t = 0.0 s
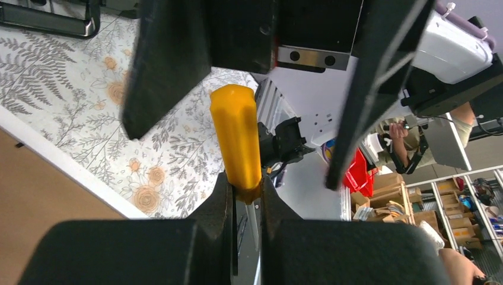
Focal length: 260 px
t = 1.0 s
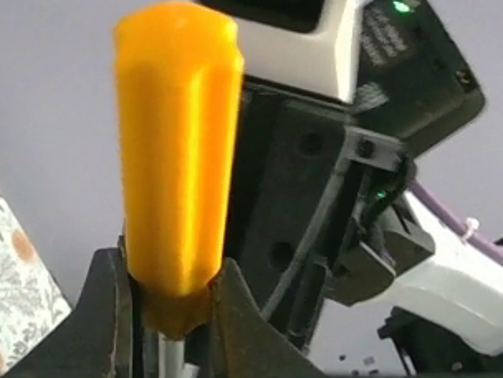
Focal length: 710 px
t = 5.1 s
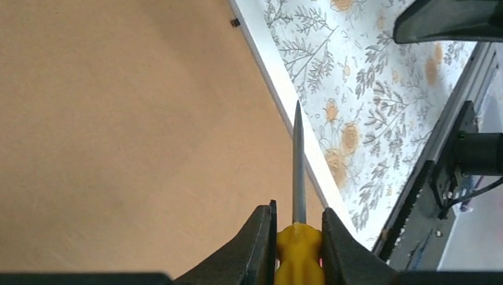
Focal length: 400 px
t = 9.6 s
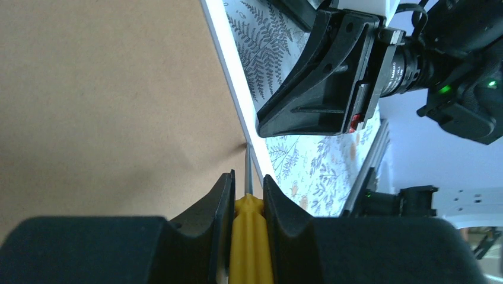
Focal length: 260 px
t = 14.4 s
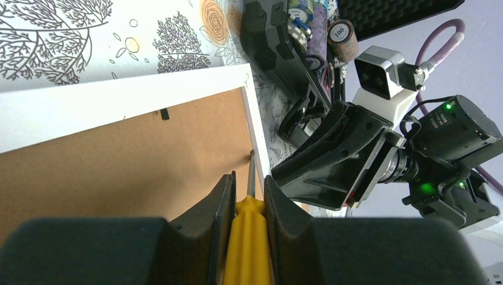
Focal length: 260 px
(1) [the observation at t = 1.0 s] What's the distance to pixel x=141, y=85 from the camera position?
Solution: 9.0cm
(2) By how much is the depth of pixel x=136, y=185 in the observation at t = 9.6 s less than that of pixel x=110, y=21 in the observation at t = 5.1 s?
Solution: 5.0cm
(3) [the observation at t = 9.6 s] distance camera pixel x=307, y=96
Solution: 22.1cm
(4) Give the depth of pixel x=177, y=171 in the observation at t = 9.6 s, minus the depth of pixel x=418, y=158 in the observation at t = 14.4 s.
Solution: -12.2cm
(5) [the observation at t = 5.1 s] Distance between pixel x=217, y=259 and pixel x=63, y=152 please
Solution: 11.6cm
